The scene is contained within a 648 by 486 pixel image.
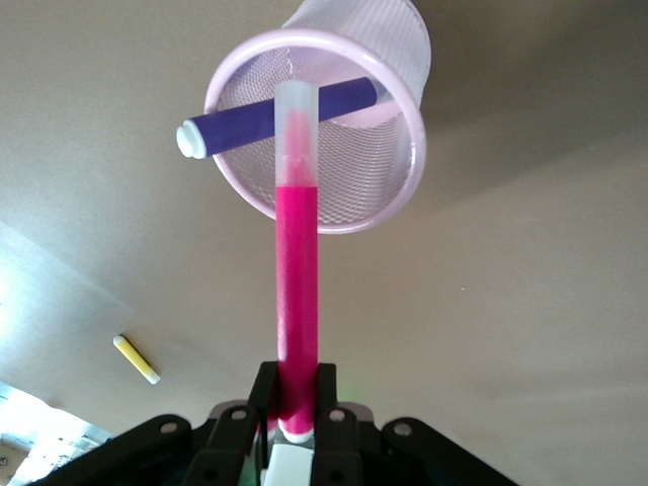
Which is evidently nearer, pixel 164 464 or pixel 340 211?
pixel 164 464

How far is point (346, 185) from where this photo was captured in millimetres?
190

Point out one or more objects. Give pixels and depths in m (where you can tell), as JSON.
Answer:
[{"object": "magenta-pink pen", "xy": [298, 282], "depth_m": 0.131}, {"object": "dark purple pen", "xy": [268, 115]}]

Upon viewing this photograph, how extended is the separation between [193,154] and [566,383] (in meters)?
0.420

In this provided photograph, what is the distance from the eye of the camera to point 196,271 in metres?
0.408

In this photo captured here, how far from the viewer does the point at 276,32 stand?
129 mm

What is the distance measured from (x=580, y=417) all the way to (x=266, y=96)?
47.6 cm

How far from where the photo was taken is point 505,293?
0.323 metres

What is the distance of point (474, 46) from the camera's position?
20.2 centimetres

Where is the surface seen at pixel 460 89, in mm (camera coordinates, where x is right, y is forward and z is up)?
(75, 219, 87)

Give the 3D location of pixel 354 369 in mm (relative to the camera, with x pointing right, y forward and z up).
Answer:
(34, 470, -149)

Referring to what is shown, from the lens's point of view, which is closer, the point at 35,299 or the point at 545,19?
the point at 545,19

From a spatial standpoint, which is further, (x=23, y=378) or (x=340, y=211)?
(x=23, y=378)

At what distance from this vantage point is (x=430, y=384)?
45.5 centimetres

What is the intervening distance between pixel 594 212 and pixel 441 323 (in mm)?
166

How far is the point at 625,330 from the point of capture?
1.051 feet

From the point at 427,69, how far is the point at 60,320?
2.079 ft

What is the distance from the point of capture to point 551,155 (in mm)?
233
